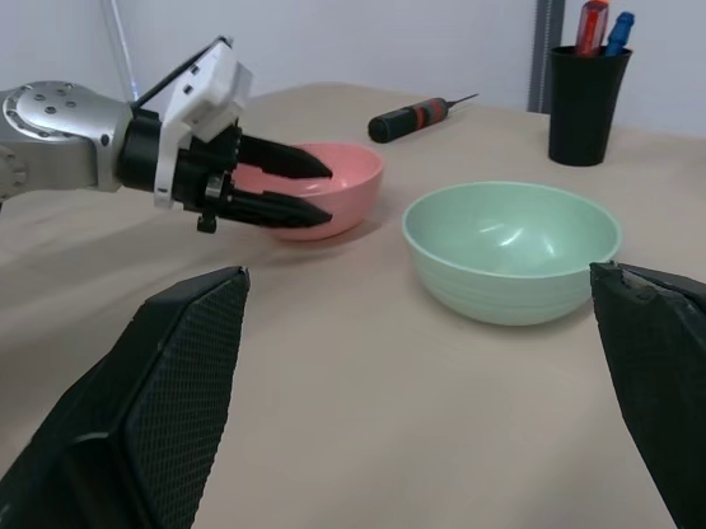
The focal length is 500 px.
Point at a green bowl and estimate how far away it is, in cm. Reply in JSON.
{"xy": [508, 243], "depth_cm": 35.0}
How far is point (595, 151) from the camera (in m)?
0.523
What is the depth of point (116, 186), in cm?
32.4
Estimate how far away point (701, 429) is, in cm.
6.5
